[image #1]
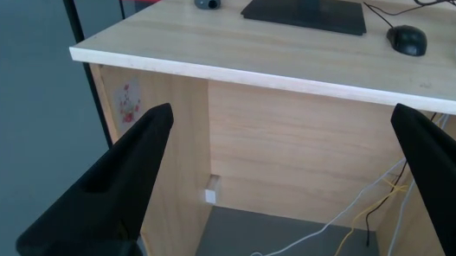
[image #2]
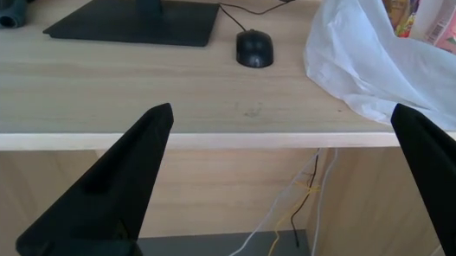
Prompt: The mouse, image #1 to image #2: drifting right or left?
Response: Left

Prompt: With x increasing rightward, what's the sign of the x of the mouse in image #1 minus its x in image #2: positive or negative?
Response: Positive

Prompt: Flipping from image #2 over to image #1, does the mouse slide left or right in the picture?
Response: Right

